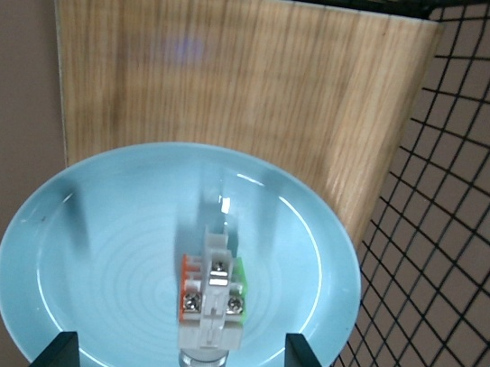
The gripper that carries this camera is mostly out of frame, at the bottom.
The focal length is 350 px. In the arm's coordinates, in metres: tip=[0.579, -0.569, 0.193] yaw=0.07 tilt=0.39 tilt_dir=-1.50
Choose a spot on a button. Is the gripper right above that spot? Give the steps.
Button: at (208, 311)
Going straight down, the gripper lands at: (182, 349)
Offset right in the image ≈ 0.013 m
Offset up in the image ≈ 0.023 m
Image right, in the arm's axes = (cos(yaw), sin(yaw)) = (cos(0.07), sin(0.07)) = (0.998, 0.070)
Image up, in the arm's axes = (-sin(yaw), cos(yaw)) = (-0.070, 0.998)
Move = offset right · image right + offset up · image up = 0.013 · (0.998, 0.070) + 0.023 · (-0.070, 0.998) = (0.011, 0.024) m
Target = tip + move = (0.579, -0.569) + (0.011, 0.024) = (0.590, -0.545) m
Length of the move = √(0.011² + 0.024²) = 0.026 m
Lined up (within 0.02 m)? 0.026 ≥ 0.02, so no
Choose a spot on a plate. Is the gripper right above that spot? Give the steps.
Plate: at (93, 270)
Going straight down, the gripper lands at: (182, 349)
Offset right in the image ≈ -0.050 m
Offset up in the image ≈ 0.019 m
Image right, in the arm's axes = (cos(yaw), sin(yaw)) = (cos(0.07), sin(0.07)) = (0.998, 0.070)
Image up, in the arm's axes = (-sin(yaw), cos(yaw)) = (-0.070, 0.998)
Move = offset right · image right + offset up · image up = -0.050 · (0.998, 0.070) + 0.019 · (-0.070, 0.998) = (-0.051, 0.015) m
Target = tip + move = (0.579, -0.569) + (-0.051, 0.015) = (0.528, -0.554) m
Length of the move = √((-0.051)² + 0.015²) = 0.053 m
Lined up (within 0.02 m)? 0.053 ≥ 0.02, so no
